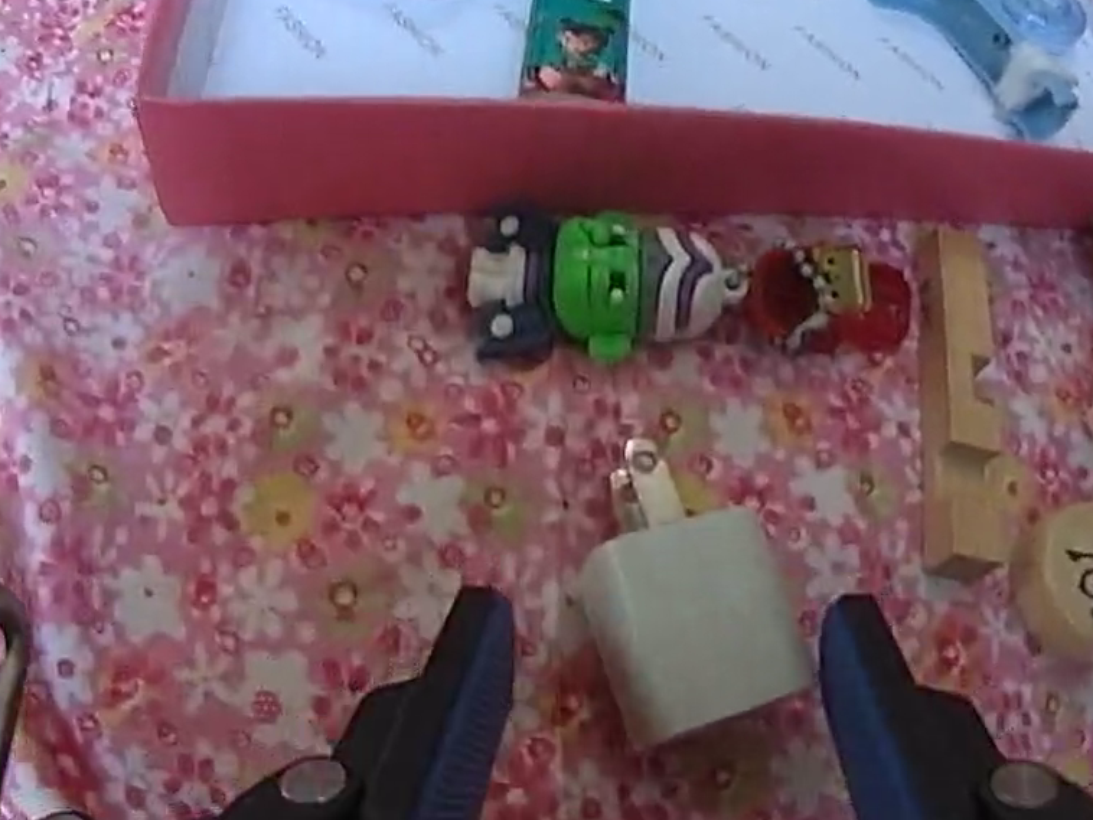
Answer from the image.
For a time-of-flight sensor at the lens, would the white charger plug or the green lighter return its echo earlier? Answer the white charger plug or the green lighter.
the white charger plug
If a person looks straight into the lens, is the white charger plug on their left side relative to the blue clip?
no
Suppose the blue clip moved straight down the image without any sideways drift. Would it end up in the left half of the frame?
no
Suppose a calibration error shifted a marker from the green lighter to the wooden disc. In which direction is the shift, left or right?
right
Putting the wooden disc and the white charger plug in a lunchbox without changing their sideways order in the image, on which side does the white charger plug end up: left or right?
left
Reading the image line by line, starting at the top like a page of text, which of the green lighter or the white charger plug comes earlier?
the green lighter
